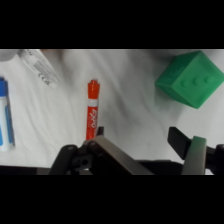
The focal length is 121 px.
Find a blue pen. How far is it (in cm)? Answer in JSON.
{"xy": [4, 116], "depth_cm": 19.8}
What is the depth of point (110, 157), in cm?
8.6
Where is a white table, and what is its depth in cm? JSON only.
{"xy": [135, 105], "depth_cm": 21.5}
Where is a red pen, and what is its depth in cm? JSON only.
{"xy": [92, 110], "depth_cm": 19.8}
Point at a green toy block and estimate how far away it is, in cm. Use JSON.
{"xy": [192, 77], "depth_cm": 15.5}
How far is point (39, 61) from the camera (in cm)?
12.1
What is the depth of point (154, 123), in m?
0.228
